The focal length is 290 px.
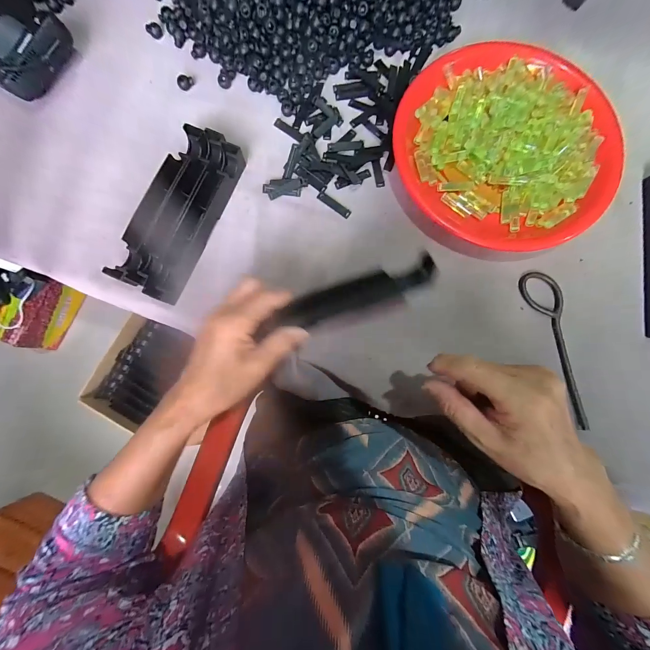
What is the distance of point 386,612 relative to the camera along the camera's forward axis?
0.181m

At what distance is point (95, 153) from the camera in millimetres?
368

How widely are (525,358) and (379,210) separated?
0.243 meters

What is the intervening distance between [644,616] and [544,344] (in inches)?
8.94

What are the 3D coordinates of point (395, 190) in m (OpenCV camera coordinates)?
(0.087, -0.166, 0.356)

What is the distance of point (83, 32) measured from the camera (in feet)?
1.271

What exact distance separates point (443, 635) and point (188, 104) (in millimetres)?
580

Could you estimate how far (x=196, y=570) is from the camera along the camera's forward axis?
230mm

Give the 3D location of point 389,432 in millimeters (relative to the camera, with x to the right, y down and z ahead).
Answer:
(79, 132, 353)

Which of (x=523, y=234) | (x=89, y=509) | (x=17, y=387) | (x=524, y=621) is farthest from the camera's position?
(x=17, y=387)

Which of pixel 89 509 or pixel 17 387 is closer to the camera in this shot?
pixel 89 509

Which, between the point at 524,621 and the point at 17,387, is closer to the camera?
the point at 524,621

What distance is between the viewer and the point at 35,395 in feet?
2.844

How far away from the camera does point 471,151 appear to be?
0.343 metres

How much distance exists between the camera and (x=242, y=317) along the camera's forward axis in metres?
0.239

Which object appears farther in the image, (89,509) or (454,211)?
(454,211)

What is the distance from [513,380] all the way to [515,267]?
20.4 centimetres

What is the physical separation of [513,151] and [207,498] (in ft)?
1.771

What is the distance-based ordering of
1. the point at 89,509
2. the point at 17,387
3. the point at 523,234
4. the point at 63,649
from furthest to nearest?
the point at 17,387 > the point at 523,234 > the point at 89,509 > the point at 63,649

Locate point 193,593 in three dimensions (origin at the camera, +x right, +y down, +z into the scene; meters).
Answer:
(-0.096, 0.197, 0.212)

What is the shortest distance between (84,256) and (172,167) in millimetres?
151

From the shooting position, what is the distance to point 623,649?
232 millimetres

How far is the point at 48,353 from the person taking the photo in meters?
0.863
